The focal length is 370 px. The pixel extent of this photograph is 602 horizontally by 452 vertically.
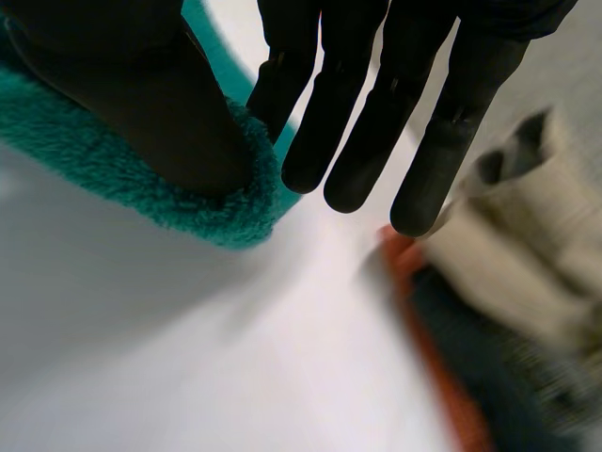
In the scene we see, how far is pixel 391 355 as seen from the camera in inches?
12.16

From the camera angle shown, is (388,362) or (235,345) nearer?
(235,345)

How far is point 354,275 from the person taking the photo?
0.306 metres

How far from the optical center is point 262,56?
0.377 meters

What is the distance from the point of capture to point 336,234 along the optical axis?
30.9cm

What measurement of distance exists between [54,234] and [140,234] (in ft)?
0.125

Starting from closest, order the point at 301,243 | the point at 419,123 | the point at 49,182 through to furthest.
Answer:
the point at 49,182 → the point at 301,243 → the point at 419,123

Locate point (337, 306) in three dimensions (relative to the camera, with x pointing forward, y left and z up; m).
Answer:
(0.278, -0.030, -0.063)

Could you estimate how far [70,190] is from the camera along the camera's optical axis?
0.546ft

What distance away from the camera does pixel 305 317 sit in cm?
25.0

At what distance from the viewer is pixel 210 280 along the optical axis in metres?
0.206

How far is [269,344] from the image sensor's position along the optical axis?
0.731 ft

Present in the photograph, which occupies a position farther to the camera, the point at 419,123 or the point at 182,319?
the point at 419,123

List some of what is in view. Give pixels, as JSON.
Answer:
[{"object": "fluffy green towel", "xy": [207, 212]}]

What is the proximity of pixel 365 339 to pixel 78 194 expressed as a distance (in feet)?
0.727

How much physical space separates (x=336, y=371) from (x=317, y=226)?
107mm

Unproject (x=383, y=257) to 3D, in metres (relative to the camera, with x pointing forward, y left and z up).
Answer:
(0.347, -0.080, -0.032)
